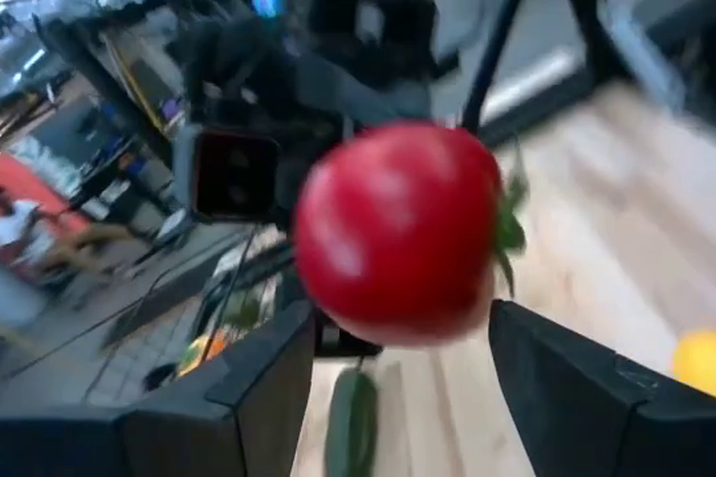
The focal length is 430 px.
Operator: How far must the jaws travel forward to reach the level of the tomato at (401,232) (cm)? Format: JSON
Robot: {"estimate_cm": 1.1}
